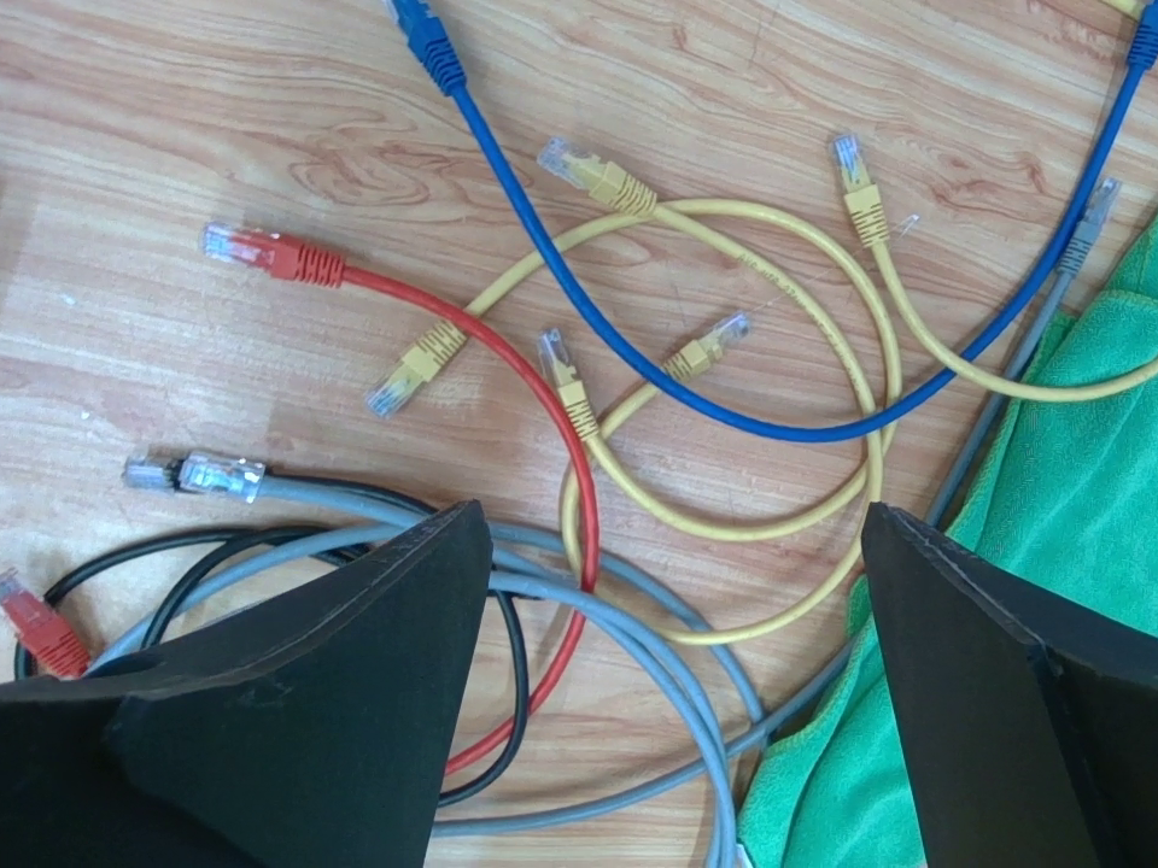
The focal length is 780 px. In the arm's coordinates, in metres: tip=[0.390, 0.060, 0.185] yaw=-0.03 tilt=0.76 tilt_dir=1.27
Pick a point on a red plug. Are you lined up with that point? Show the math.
Red plug: pixel (268, 251)
Where the gripper would land if it went straight down: (582, 415)
Error right in the image ≈ -0.104 m
Error up in the image ≈ 0.062 m
Image right, in the arm's axes = (cos(yaw), sin(yaw)) = (cos(-0.03), sin(-0.03)) = (1.000, -0.030)
Image up, in the arm's axes = (-sin(yaw), cos(yaw)) = (0.030, 1.000)
Move = error right × image right + error up × image up = -0.104 × (1.000, -0.030) + 0.062 × (0.030, 1.000) = (-0.102, 0.065) m
Goal = tip + move = (0.390, 0.060) + (-0.102, 0.065) = (0.288, 0.125) m
Length of the move = √((-0.102)² + 0.065²) = 0.121 m
Lined up (within 0.02 m)? 0.121 ≥ 0.02, so no
